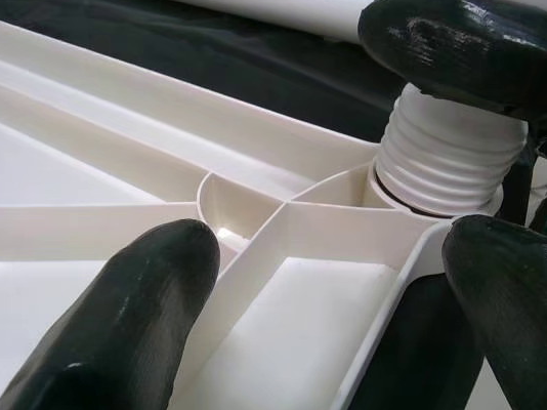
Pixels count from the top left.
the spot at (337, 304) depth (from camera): 0.161 m
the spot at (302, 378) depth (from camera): 0.140 m
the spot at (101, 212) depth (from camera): 0.176 m
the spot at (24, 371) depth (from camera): 0.059 m
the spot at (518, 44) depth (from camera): 0.100 m
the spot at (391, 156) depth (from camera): 0.163 m
